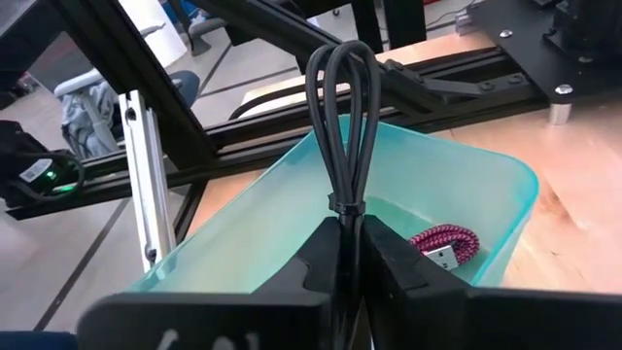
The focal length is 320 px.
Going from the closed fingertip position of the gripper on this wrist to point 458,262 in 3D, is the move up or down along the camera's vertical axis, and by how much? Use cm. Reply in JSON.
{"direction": "down", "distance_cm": 2.7}

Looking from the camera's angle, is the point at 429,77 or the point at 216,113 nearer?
the point at 429,77

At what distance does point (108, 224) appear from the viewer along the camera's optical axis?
1.74m

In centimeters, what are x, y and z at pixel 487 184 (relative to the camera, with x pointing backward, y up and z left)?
(-15.2, -0.4, -8.5)

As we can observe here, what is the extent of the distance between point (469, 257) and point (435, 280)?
0.12 m

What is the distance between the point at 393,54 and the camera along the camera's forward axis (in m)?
0.38

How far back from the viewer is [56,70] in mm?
1332

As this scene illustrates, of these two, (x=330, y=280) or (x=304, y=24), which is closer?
(x=330, y=280)

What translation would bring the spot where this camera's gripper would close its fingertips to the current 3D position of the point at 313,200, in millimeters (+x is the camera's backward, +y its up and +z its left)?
(-104, 2, 11)

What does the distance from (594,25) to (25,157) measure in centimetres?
55.8

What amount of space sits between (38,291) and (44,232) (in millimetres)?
525

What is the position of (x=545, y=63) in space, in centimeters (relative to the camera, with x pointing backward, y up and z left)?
(-24.0, 8.8, -18.0)

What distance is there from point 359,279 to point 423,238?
93mm

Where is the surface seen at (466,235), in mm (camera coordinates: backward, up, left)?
(-169, -32, -83)

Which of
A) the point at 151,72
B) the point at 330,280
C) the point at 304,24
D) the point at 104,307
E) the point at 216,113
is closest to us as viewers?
the point at 104,307

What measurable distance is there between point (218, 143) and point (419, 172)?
9.00 inches

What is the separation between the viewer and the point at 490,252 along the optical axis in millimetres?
173

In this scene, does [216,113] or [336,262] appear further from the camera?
[216,113]

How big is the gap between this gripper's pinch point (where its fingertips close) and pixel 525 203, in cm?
7.9

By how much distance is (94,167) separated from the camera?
38.9 cm

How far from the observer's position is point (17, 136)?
34.9cm

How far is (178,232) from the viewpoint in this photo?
0.28 m

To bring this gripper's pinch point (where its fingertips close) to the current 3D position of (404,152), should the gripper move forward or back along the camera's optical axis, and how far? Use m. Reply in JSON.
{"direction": "forward", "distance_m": 0.073}

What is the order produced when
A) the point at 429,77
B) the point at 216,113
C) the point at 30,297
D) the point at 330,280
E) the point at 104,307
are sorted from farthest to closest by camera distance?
the point at 216,113
the point at 30,297
the point at 429,77
the point at 330,280
the point at 104,307

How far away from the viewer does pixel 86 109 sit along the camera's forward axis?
4.019ft

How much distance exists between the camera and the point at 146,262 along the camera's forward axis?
9.85 inches

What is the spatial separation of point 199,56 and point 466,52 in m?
3.84
